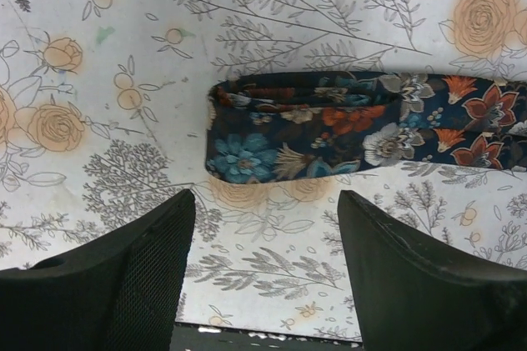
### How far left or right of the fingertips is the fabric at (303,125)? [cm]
Seen from the wrist camera, the fabric at (303,125) is offset from the fingertips by 1.6 centimetres to the right.

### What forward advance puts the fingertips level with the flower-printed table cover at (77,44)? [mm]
The axial distance from the jaws to the flower-printed table cover at (77,44) is 81 millimetres.

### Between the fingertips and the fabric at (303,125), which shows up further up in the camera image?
The fabric at (303,125) is further up in the camera image.

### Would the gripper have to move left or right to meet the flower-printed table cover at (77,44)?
The flower-printed table cover at (77,44) is positioned to the gripper's left.

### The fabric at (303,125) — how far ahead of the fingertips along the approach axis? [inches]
The axial distance from the jaws to the fabric at (303,125) is 1.3 inches.

